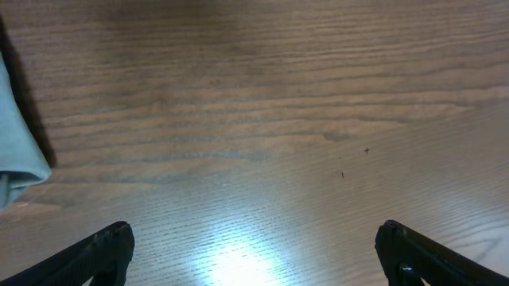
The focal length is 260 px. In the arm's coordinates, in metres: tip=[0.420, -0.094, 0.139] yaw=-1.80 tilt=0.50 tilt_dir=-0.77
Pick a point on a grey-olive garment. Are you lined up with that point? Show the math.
Grey-olive garment: pixel (25, 171)
Going straight down, the gripper lands at: (211, 173)
Offset right in the image ~ -0.134 m
Offset up in the image ~ 0.009 m
Image right, in the arm's axes = (cos(yaw), sin(yaw)) = (cos(-1.80), sin(-1.80)) = (-0.227, -0.974)
Image up, in the arm's axes = (-sin(yaw), cos(yaw)) = (0.974, -0.227)
Move = offset right * image right + offset up * image up = -0.134 * (-0.227, -0.974) + 0.009 * (0.974, -0.227) = (0.039, 0.128) m
Goal = tip + move = (0.420, -0.094) + (0.039, 0.128) = (0.459, 0.034) m
Distance to move = sqrt(0.039**2 + 0.128**2) = 0.134 m
Lined up (within 0.02 m)? 0.134 >= 0.02, so no
